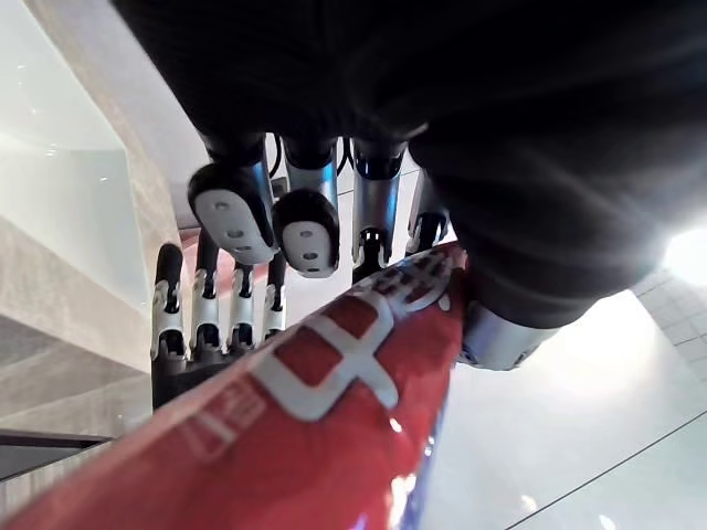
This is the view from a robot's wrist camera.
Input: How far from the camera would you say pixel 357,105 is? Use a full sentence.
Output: Relative to the camera, pixel 357,105 sits at a depth of 6.2 cm.
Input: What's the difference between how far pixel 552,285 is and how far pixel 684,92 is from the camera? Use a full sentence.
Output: The depth offset of pixel 552,285 relative to pixel 684,92 is 3.0 cm.
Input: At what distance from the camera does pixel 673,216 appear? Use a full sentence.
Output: Pixel 673,216 sits 5.0 cm from the camera.
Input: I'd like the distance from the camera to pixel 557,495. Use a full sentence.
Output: From the lens, pixel 557,495 is about 93.3 cm away.
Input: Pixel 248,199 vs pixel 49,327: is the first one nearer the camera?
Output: yes
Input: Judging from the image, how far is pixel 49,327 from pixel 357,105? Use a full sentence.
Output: Pixel 357,105 lies at a distance from pixel 49,327 of about 27.6 cm.
